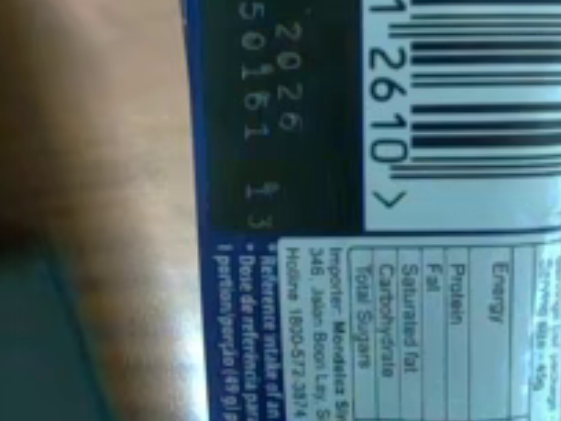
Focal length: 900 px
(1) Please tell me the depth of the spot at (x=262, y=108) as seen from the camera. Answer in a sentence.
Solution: It's 7.3 cm away.
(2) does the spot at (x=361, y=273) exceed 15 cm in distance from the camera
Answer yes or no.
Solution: No.
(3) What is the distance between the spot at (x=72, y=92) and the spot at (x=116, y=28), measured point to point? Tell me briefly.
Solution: Around 2.6 cm.
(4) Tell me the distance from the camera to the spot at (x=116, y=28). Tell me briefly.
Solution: Somewhere near 30.1 cm.
